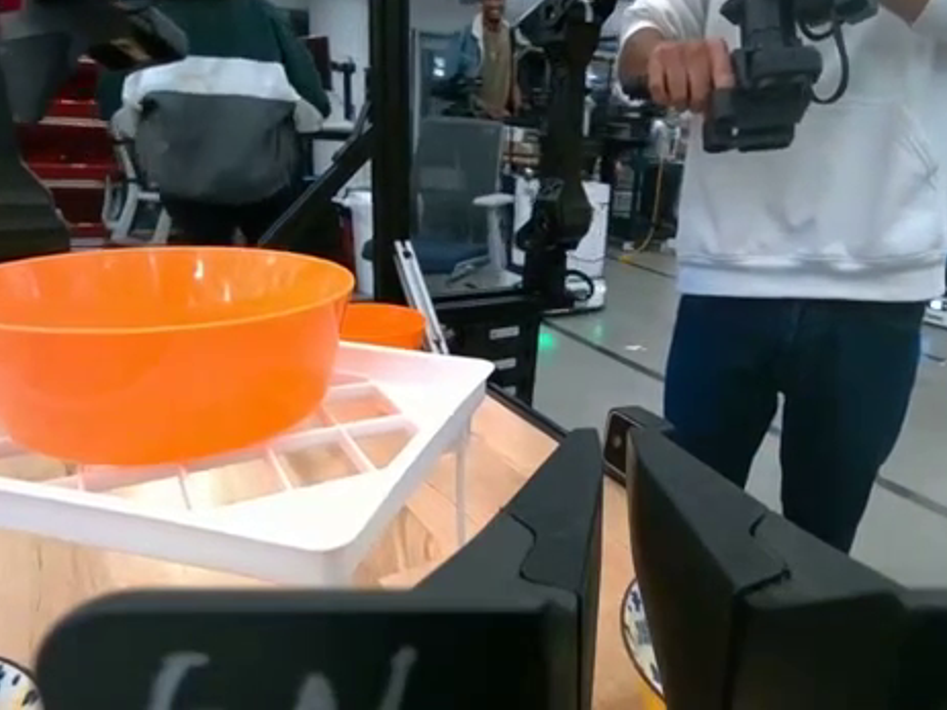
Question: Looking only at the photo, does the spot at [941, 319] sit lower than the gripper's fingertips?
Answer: no

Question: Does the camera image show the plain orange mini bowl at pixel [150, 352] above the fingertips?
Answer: yes

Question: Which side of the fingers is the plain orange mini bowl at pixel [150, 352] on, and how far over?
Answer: left 12.1 cm

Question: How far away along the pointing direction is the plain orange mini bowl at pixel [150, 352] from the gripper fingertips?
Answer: 7.0 cm

